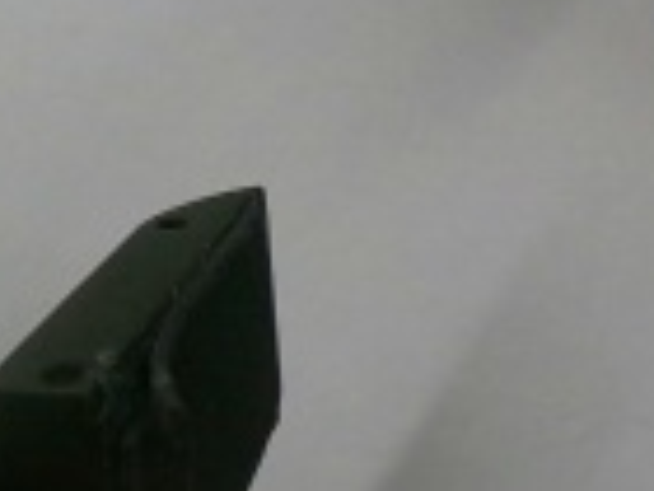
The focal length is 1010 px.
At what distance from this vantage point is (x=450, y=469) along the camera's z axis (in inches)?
5.88

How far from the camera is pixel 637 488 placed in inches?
5.81

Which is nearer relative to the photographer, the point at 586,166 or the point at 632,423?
the point at 632,423

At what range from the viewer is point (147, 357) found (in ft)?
0.248

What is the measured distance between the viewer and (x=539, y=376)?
0.158m

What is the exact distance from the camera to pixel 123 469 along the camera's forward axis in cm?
7.1

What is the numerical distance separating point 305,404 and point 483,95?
0.230 feet

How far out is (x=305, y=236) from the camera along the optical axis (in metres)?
0.172

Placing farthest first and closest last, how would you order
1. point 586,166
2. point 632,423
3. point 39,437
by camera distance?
1. point 586,166
2. point 632,423
3. point 39,437

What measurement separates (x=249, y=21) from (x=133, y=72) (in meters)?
0.024

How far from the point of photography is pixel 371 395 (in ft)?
0.512

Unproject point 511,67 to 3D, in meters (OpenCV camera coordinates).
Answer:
(0.036, -0.034, 0.194)

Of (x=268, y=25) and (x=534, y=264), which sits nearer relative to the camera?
(x=534, y=264)

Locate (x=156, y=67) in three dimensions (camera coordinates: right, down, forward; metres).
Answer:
(-0.030, -0.032, 0.191)

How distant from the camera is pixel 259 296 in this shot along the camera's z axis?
10.0 cm

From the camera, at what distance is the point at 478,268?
16.9 cm

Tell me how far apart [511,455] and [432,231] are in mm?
42

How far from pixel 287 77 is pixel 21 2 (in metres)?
0.051

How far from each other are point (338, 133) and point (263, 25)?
29 millimetres

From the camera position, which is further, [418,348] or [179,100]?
[179,100]

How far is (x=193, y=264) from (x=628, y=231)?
0.108 m

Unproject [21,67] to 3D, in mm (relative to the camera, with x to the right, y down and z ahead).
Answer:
(-52, -31, 189)

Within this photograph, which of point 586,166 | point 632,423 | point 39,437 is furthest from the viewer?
point 586,166
